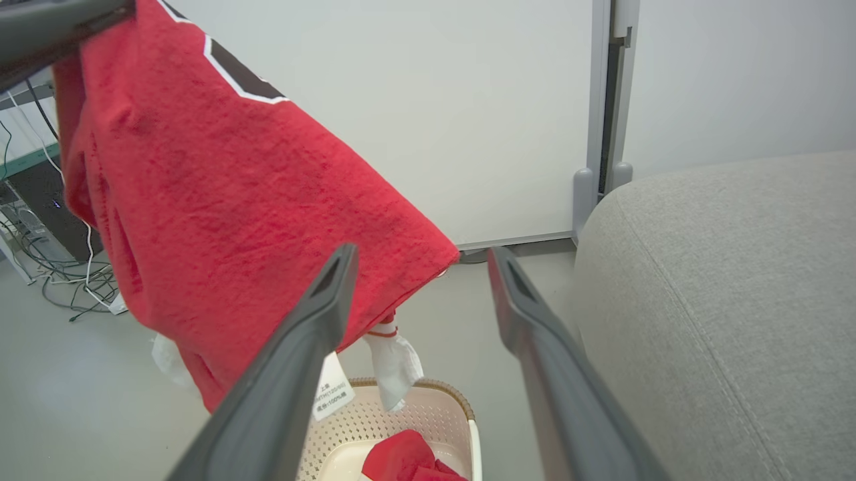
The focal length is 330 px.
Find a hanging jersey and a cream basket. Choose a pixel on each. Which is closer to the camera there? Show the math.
Hanging jersey: at (221, 200), depth ≈ 14.4 cm
Cream basket: at (441, 413), depth ≈ 47.0 cm
Comparison: 14.4 < 47.0
Closer: hanging jersey
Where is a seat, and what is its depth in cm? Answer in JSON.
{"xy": [722, 300], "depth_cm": 25.0}
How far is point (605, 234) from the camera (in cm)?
40.9
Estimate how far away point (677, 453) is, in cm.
22.9
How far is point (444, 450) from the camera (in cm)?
50.0
